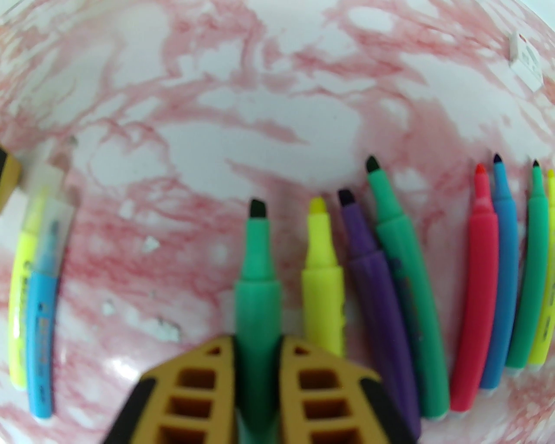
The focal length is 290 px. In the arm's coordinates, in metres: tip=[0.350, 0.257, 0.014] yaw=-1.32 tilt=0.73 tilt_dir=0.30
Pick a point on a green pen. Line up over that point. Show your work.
Green pen: at (256, 269)
Going straight down, the gripper lands at: (266, 353)
Offset right in the picture ~ -0.002 m
Offset up in the picture ~ 0.029 m
Picture right, in the arm's axes = (cos(yaw), sin(yaw)) = (cos(-1.32), sin(-1.32)) = (0.248, -0.969)
Picture up, in the arm's axes = (-sin(yaw), cos(yaw)) = (0.969, 0.248)
Move = offset right * picture right + offset up * picture up = -0.002 * (0.248, -0.969) + 0.029 * (0.969, 0.248) = (0.028, 0.009) m
New position = tip + move = (0.350, 0.257) + (0.028, 0.009) = (0.378, 0.266) m
Length of the move = sqrt(0.028**2 + 0.009**2) = 0.029 m
Lined up to begin with (within 0.02 m)? 0.029 >= 0.02, so no
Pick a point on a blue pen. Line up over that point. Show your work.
Blue pen: at (43, 329)
Going straight down, the gripper lands at: (266, 353)
Offset right in the picture ~ -0.107 m
Offset up in the picture ~ -0.006 m (as if seen from straight overhead; perspective puts the point's pixel above the landing spot)
Picture right, in the arm's axes = (cos(yaw), sin(yaw)) = (cos(-1.32), sin(-1.32)) = (0.248, -0.969)
Picture up, in the arm's axes = (-sin(yaw), cos(yaw)) = (0.969, 0.248)
Move = offset right * picture right + offset up * picture up = -0.107 * (0.248, -0.969) + (-0.006) * (0.969, 0.248) = (-0.032, 0.102) m
New position = tip + move = (0.350, 0.257) + (-0.032, 0.102) = (0.318, 0.359) m
Length of the move = sqrt((-0.032)**2 + 0.102**2) = 0.107 m
Lined up to begin with (within 0.02 m)? 0.107 >= 0.02, so no
